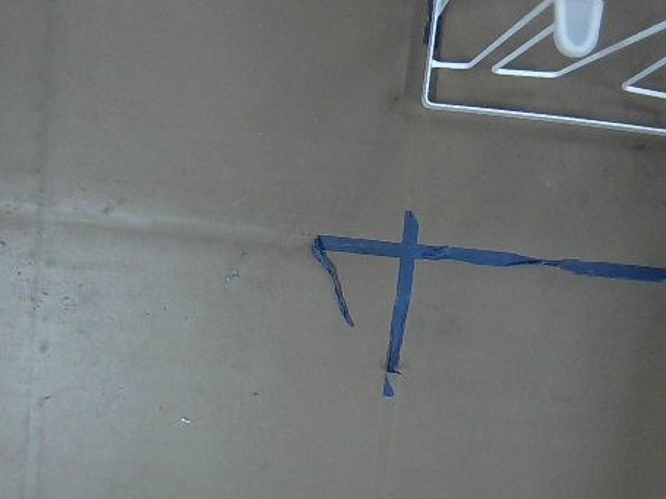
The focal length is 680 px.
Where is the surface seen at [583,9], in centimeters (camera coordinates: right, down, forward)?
(10.9, -10.4, 30.6)

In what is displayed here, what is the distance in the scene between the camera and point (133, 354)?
46.2cm

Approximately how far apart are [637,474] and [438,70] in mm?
312

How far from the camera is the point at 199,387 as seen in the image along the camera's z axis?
1.524ft

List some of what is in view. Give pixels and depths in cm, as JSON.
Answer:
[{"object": "rack", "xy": [586, 72], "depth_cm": 45.8}]

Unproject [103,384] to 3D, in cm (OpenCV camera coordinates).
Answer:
(-16.1, 9.4, 46.2)

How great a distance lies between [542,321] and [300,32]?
25.3 cm

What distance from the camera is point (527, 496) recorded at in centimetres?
47.7

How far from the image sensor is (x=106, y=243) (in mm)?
456

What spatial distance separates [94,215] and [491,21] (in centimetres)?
29.3

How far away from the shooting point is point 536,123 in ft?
1.510

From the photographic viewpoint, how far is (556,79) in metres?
0.458

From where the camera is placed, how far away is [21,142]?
1.478 ft

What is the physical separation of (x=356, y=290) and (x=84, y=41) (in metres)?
0.246

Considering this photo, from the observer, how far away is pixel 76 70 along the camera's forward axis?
1.473 ft
